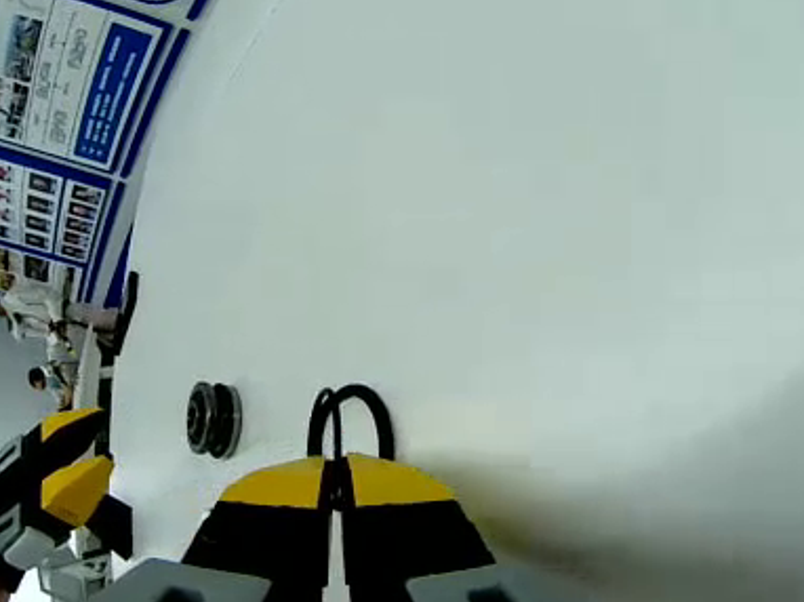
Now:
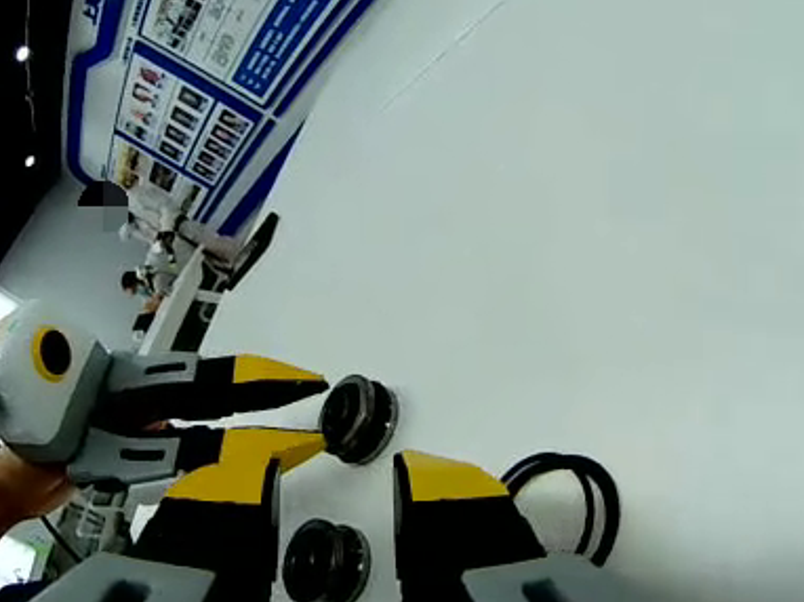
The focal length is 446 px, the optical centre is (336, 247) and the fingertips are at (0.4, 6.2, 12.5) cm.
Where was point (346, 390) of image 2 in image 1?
[194, 397]
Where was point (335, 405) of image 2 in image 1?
[191, 411]
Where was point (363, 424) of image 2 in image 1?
[211, 419]
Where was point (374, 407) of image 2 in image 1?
[217, 404]
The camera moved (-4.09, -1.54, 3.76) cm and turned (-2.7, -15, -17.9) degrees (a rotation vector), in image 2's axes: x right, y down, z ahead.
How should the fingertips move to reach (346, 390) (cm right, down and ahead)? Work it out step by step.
Match in image 1: (194, 397)
Lens distortion: too large to triangulate
Depth by eye ≈ 20.7 cm
Right of the camera ≈ 0.5 cm
Down from the camera ≈ 6.9 cm
Offset = (right, down, depth) − fingertips = (0.5, 6.9, 20.7) − (0.4, 6.2, 12.5) = (0.1, 0.7, 8.2) cm
Between the fingers? no
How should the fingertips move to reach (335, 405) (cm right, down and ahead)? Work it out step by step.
Match in image 1: (191, 411)
Lens distortion: too large to triangulate
Depth by eye ≈ 20.7 cm
Right of the camera ≈ 0.0 cm
Down from the camera ≈ 7.6 cm
Offset = (right, down, depth) − fingertips = (0.0, 7.6, 20.7) − (0.4, 6.2, 12.5) = (-0.4, 1.4, 8.2) cm
Between the fingers? no
